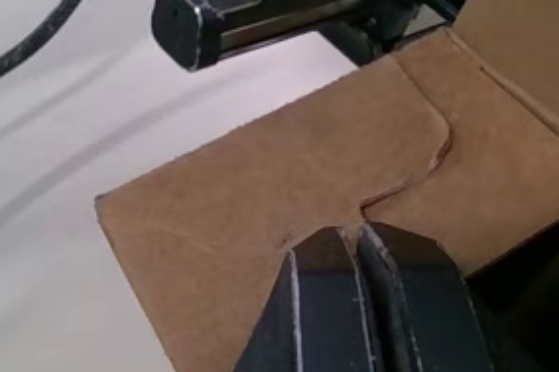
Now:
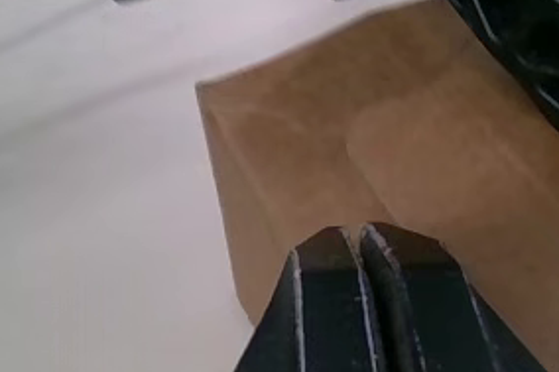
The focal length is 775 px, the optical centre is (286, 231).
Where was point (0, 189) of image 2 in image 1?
out of view
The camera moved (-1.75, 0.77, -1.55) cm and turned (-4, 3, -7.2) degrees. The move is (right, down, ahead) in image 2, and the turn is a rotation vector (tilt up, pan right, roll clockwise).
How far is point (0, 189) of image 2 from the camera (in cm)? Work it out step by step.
Match in image 1: out of view, so can't triangulate
Estimated depth: about 20.8 cm
